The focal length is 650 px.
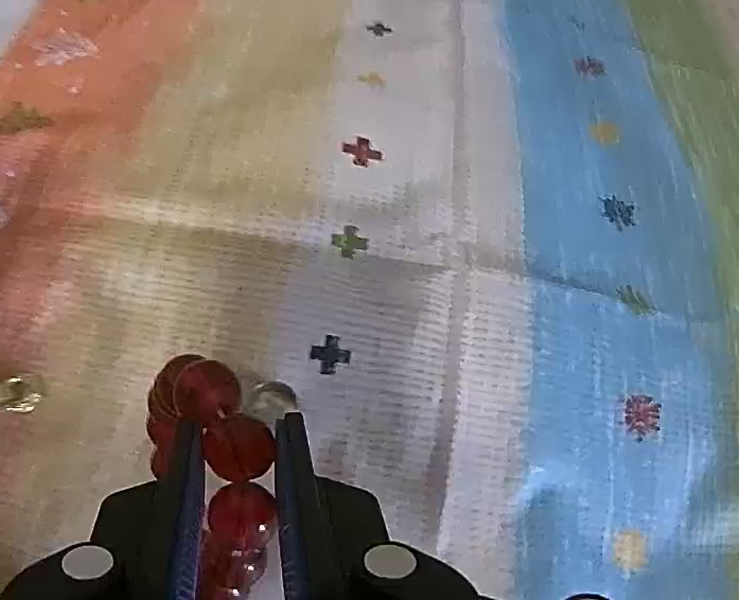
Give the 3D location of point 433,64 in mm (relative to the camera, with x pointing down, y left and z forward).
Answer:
(-140, -42, 374)

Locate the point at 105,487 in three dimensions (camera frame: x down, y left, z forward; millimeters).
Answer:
(72, 98, 225)

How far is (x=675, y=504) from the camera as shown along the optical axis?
0.25 m

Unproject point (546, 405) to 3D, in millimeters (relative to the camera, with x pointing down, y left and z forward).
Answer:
(44, -76, 266)

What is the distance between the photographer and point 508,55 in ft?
1.28

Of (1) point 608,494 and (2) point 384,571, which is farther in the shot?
(1) point 608,494

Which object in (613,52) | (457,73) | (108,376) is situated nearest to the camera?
(108,376)

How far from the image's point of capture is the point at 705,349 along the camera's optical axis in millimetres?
295

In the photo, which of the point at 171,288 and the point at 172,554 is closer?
the point at 172,554

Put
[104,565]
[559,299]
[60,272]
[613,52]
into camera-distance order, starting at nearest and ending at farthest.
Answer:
[104,565] → [60,272] → [559,299] → [613,52]

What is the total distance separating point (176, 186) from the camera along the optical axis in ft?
0.99

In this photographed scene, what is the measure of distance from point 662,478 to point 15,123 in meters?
0.37

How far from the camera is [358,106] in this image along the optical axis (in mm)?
344

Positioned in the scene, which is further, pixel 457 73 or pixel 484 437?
pixel 457 73

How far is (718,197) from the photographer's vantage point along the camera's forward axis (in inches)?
14.03

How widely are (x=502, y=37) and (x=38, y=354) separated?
0.34 meters

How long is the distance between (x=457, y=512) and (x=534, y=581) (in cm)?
4.2

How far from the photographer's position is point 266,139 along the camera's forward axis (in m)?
0.32

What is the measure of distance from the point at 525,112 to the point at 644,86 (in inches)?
4.44

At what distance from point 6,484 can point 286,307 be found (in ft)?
0.45

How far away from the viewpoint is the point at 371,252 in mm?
292

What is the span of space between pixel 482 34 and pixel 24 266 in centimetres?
31.2

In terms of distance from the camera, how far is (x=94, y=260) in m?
0.28
